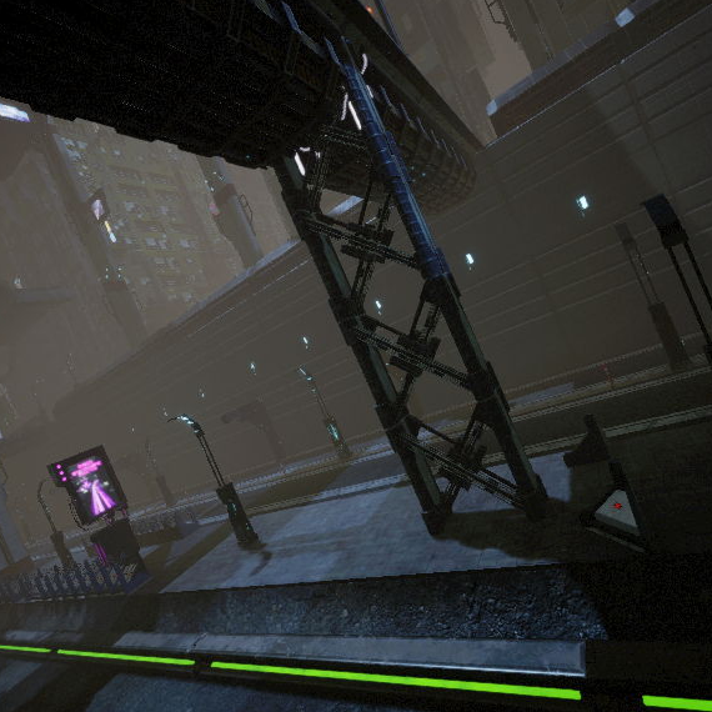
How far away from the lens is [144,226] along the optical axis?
62714mm

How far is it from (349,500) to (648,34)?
75.0ft

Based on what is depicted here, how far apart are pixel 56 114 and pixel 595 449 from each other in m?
13.0

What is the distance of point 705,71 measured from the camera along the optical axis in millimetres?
15241

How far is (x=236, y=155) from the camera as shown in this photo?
29.4 feet

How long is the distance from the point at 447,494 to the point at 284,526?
26.2 feet

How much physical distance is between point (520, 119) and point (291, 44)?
1649 cm

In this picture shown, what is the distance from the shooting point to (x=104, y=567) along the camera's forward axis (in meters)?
16.9

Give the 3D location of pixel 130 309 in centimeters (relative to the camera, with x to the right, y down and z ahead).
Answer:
(-2386, -496, 4298)

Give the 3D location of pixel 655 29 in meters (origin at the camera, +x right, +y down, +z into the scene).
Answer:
(12.46, -13.59, 16.24)

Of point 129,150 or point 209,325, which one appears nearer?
point 209,325

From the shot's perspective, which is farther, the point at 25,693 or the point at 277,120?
the point at 25,693

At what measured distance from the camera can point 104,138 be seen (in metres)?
62.6

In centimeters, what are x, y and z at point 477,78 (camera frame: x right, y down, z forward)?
(974, -2218, 3153)

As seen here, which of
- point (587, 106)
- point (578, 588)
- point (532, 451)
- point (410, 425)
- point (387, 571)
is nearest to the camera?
point (578, 588)

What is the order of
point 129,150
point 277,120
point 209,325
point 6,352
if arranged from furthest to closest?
1. point 129,150
2. point 6,352
3. point 209,325
4. point 277,120

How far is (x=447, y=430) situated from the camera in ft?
62.4

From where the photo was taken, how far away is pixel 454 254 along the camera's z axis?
21.6m

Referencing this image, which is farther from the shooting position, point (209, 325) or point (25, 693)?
point (209, 325)

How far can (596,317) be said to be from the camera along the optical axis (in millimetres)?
19008

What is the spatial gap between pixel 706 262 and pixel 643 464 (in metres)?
12.5

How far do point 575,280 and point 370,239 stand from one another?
13579 mm

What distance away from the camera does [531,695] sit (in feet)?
20.6
